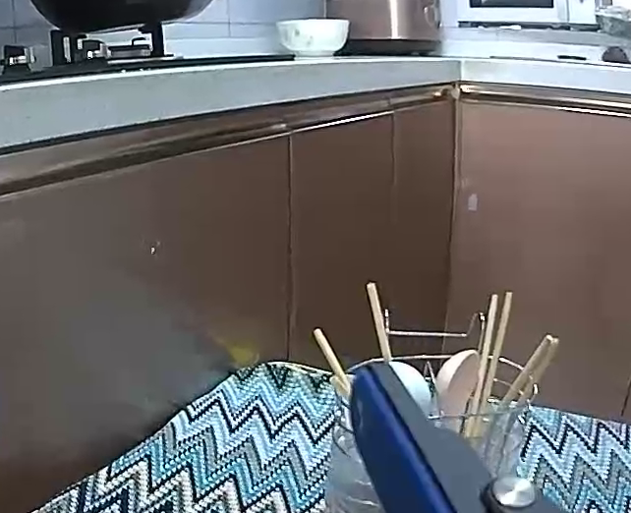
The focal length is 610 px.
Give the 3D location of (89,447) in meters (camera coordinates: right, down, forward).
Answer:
(-0.204, 0.184, 0.520)

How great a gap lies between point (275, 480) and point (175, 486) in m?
0.089

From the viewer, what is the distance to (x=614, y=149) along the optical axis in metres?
1.038

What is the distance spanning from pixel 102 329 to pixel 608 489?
49.0 cm

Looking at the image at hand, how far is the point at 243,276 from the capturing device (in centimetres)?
67.0

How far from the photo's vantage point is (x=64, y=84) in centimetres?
42.2

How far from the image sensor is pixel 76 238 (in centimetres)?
46.4

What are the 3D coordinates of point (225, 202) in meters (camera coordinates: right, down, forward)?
(-0.093, -0.055, 0.620)

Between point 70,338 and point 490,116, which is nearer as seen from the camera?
point 70,338

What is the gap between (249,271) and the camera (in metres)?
0.680

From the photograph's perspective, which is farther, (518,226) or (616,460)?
(518,226)

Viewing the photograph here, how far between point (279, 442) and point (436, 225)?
0.718 metres

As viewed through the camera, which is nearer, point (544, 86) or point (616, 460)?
point (616, 460)

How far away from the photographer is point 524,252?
1200 millimetres

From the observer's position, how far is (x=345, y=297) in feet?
2.944

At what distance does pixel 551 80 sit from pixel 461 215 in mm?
341

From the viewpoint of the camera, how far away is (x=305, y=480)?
1.697ft
